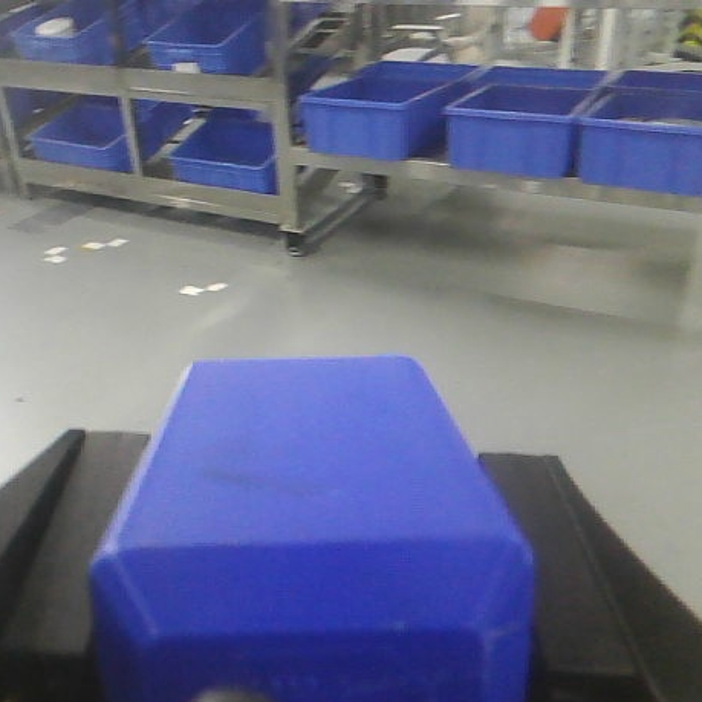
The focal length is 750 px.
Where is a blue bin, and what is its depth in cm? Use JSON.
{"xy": [311, 549], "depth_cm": 7.9}
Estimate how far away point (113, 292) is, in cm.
249.3
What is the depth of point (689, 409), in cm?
170.1
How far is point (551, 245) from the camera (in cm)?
258.9
